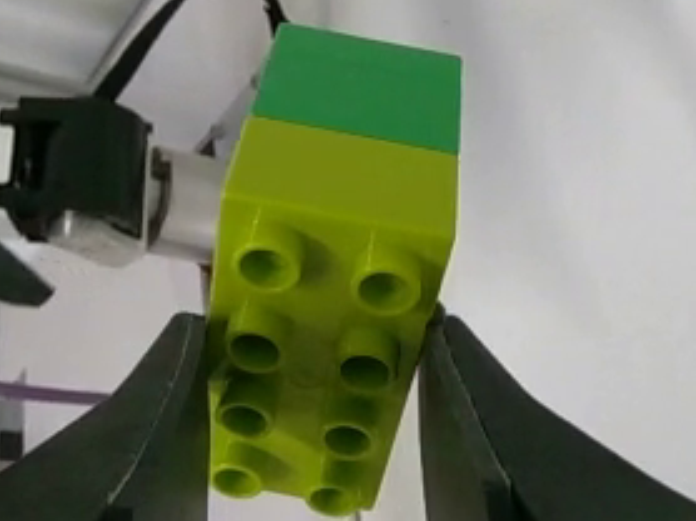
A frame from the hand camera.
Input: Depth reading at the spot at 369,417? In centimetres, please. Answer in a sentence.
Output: The camera is 14.6 cm from the spot at 369,417.
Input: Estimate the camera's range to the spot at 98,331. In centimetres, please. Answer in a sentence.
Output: The camera is 84.8 cm from the spot at 98,331.
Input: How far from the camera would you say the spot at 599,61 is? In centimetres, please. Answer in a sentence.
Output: The depth is 41.7 cm.
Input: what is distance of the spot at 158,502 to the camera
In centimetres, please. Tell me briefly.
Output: 8.1 cm from the camera.
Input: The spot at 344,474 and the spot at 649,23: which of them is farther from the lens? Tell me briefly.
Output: The spot at 649,23, I'd say.
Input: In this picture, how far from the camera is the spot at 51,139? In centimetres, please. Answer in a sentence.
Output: The depth is 52.7 cm.
